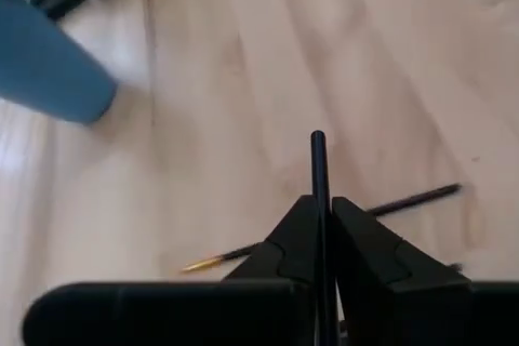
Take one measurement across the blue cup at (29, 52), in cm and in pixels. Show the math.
Actual size ≈ 7.1 cm
Edge pixels: (14, 101), (42, 14)
Apparent size = √((42 − 14)² + (101 − 14)²) = 91 px
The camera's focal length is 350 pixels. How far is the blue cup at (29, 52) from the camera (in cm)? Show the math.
Distance = focal length × actual size ÷ apparent size = 350 × 7.1 ÷ 91 = 27.3 cm
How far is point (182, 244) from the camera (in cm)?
22.2
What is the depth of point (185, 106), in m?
0.28
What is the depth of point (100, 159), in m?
0.30
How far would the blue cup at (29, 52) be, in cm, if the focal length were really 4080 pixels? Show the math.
Distance = focal length × actual size ÷ apparent size = 4080 × 7.1 ÷ 91 = 318.3 cm
